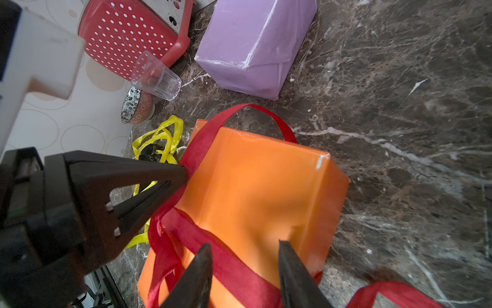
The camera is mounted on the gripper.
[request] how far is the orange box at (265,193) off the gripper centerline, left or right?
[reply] 1.3 centimeters right.
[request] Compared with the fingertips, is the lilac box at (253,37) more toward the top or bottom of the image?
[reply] Top.
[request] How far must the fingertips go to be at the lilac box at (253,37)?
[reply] 21.0 centimeters.
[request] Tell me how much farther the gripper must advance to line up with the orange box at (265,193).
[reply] 2.9 centimeters.
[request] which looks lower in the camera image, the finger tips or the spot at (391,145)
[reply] The finger tips.
